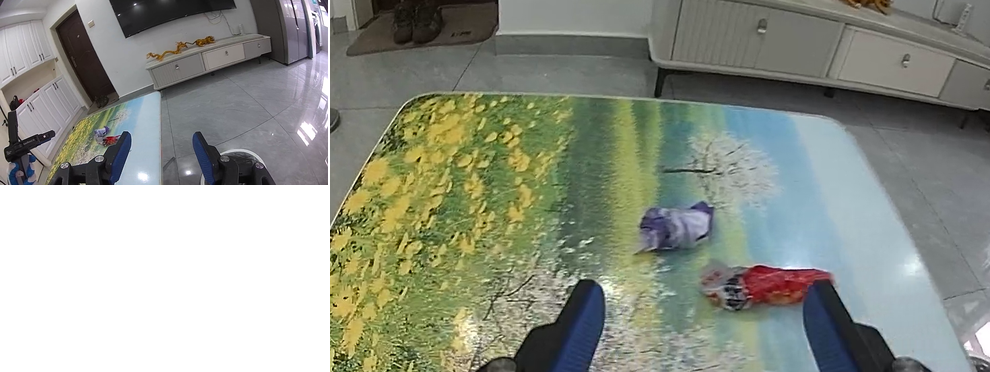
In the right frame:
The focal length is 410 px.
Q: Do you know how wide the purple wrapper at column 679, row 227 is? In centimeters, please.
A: Roughly 3.5 centimeters.
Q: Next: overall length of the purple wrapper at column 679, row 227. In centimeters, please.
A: Roughly 6.1 centimeters.
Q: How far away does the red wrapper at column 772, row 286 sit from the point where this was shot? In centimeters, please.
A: Roughly 30.7 centimeters.
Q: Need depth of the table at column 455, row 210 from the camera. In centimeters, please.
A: Roughly 32.3 centimeters.
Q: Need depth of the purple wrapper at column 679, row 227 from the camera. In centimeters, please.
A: Roughly 32.3 centimeters.
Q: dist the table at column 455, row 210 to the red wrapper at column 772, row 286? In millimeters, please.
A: Roughly 281 millimeters.
